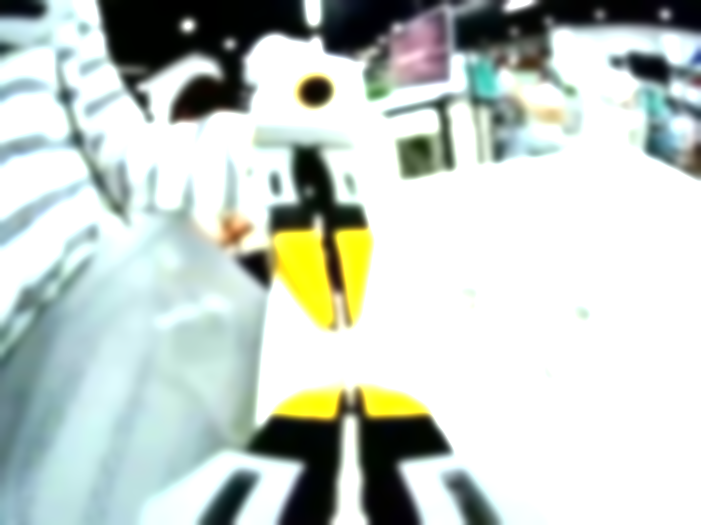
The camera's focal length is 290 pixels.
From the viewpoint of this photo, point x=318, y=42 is 3.906 m away.
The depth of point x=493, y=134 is 1.824 m.
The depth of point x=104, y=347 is 0.147 m.
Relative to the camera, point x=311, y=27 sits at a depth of 3.465 m.
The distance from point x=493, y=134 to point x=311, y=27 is 3.705 m.
